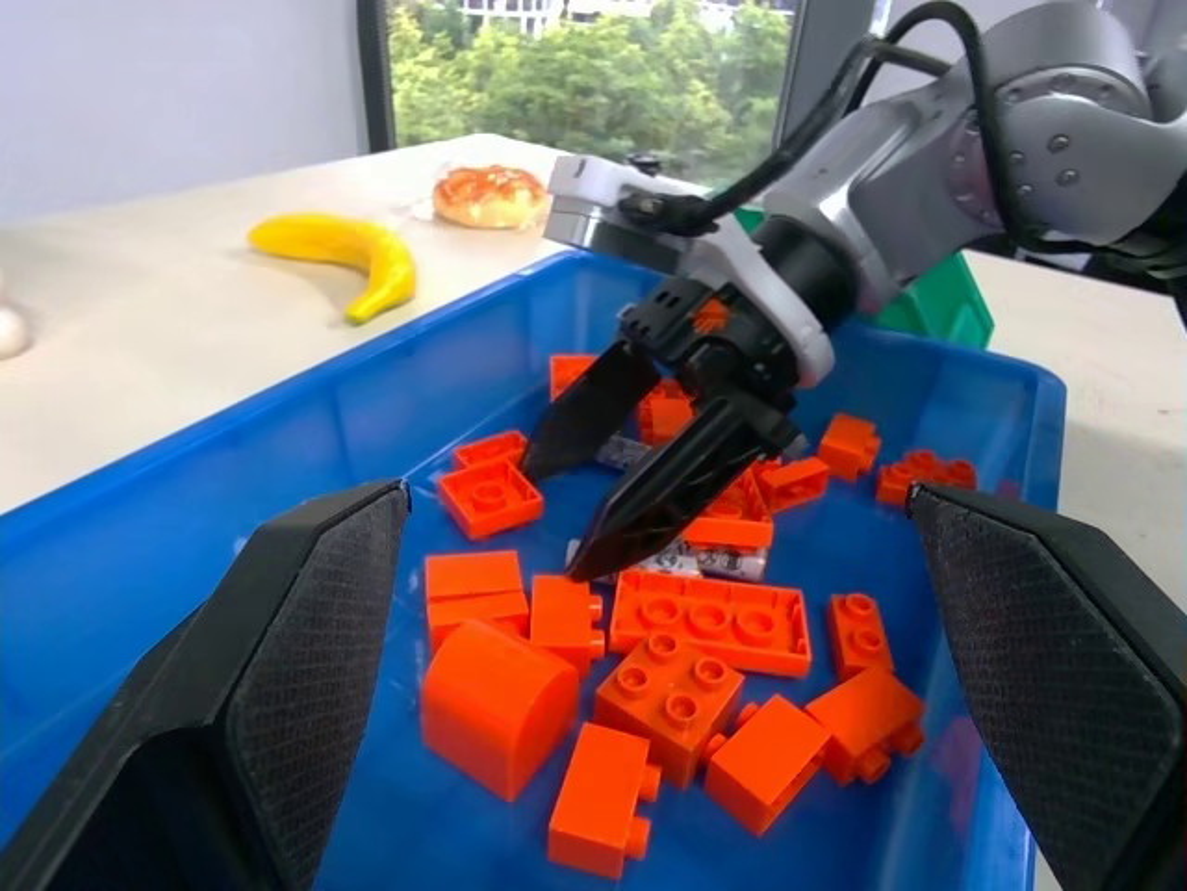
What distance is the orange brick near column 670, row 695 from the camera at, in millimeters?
Around 194 millimeters
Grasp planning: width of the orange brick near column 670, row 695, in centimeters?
Around 3.0 centimeters
